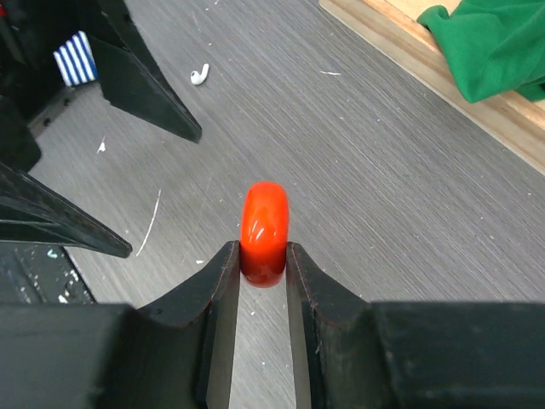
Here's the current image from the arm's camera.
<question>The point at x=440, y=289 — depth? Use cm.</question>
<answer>about 33.5 cm</answer>
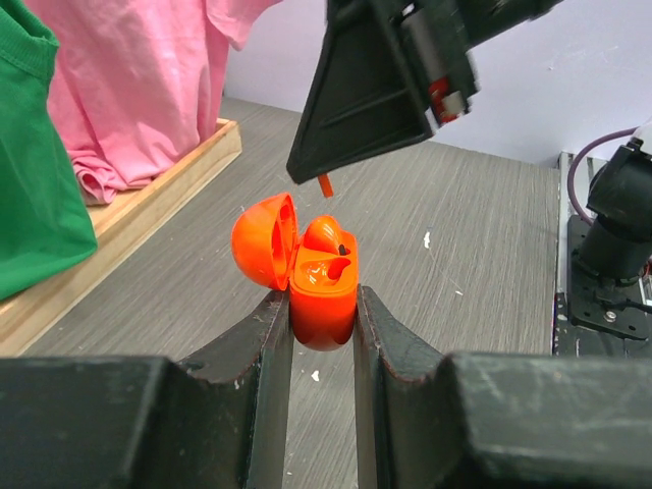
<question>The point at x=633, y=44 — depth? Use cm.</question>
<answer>about 57.4 cm</answer>
